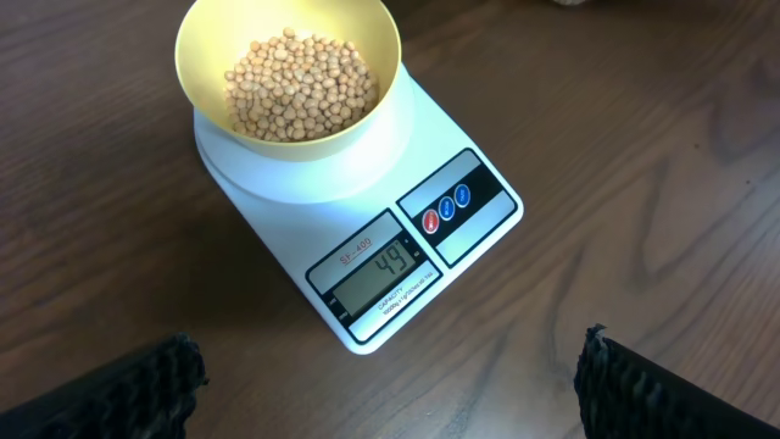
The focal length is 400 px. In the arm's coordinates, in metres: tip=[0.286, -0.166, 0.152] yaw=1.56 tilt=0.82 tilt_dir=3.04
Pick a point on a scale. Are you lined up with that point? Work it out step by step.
Scale: pixel (287, 209)
Spot straight below the gripper: (366, 365)
Error right in the image ≈ -0.053 m
Error up in the image ≈ 0.090 m
Image right, in the arm's axes = (cos(yaw), sin(yaw)) = (cos(1.56), sin(1.56)) = (0.011, 1.000)
Image up, in the arm's axes = (-sin(yaw), cos(yaw)) = (-1.000, 0.011)
Move = error right × image right + error up × image up = -0.053 × (0.011, 1.000) + 0.090 × (-1.000, 0.011) = (-0.091, -0.052) m
Target = tip + move = (0.286, -0.166) + (-0.091, -0.052) = (0.195, -0.218) m
Distance to move = √((-0.091)² + (-0.052)²) = 0.105 m
Lined up (within 0.02 m)? 0.105 ≥ 0.02, so no
